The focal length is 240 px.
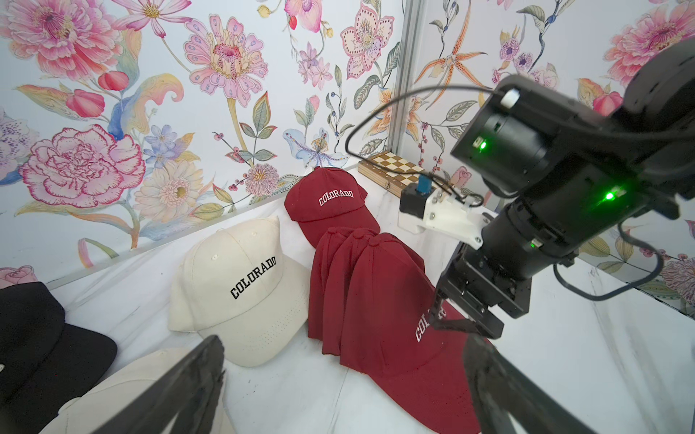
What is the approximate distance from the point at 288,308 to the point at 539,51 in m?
0.665

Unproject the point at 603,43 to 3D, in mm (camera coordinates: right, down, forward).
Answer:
(451, -273, 423)

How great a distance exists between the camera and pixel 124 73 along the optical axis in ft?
1.297

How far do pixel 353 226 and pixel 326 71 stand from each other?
37.6 centimetres

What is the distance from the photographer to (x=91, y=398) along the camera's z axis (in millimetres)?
215

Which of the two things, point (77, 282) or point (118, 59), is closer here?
point (118, 59)

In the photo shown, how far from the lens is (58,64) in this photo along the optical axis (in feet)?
1.148

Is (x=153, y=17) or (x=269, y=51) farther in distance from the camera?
(x=269, y=51)

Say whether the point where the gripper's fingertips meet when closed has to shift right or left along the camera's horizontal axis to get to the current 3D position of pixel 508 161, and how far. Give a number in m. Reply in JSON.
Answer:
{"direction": "right", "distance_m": 0.119}

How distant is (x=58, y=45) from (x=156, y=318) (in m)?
0.393

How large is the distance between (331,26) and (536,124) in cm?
55.0

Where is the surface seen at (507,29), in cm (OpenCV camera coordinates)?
(34.8, -36.4, 51.9)

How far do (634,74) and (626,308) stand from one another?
14.52 inches

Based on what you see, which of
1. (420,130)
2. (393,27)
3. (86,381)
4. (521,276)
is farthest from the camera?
(420,130)

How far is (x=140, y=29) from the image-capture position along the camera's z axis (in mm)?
384

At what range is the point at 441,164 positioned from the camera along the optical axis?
29.67 inches

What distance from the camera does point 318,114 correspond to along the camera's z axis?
655 millimetres

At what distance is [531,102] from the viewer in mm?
162

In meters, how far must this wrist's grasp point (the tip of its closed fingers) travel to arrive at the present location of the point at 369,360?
0.250

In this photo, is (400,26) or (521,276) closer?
(521,276)

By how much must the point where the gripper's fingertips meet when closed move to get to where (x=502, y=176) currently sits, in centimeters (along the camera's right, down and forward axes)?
(11.9, -7.5, 8.9)

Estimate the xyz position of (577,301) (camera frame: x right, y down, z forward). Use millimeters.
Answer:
(399, 145, 417)

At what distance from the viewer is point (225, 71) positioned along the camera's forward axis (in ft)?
1.577

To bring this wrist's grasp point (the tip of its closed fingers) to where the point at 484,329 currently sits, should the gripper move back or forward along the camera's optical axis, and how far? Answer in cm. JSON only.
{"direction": "forward", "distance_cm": 12.0}

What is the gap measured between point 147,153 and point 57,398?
35.6cm

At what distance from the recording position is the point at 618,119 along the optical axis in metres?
0.160

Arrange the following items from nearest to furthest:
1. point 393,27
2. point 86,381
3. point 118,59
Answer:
point 86,381 → point 118,59 → point 393,27
